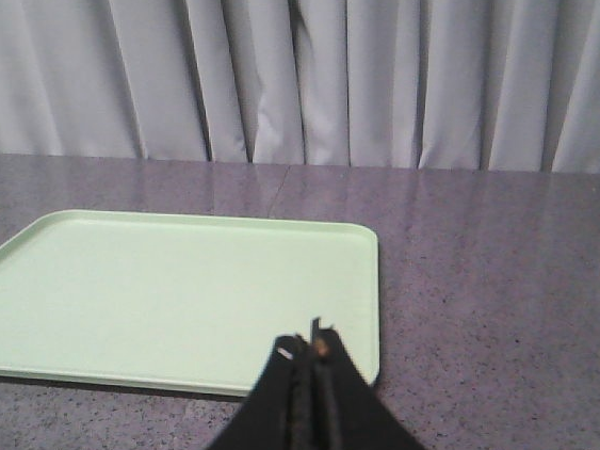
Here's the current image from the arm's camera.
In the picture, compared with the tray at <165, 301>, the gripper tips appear lower.
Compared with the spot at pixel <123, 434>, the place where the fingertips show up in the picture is higher.
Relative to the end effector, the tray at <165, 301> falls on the left.
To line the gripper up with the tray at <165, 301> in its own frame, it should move 12.1 cm left and 14.9 cm down.
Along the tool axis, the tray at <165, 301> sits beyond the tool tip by 31.0 cm.
